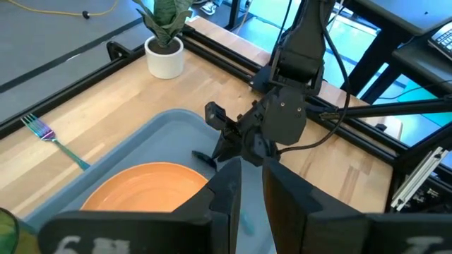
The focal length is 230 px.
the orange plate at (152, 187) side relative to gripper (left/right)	left
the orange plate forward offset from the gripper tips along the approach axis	27.1 centimeters
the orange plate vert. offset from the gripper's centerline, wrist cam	down 19.5 centimeters
